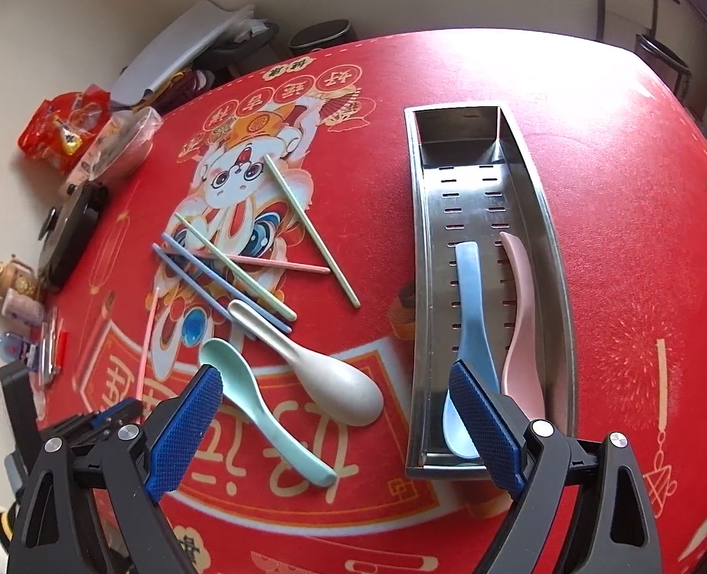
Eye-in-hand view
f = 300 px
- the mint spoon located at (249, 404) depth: 21 cm
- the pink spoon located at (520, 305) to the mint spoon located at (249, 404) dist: 20 cm
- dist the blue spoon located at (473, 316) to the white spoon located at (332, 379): 10 cm
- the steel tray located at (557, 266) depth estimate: 15 cm
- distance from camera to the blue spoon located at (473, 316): 19 cm
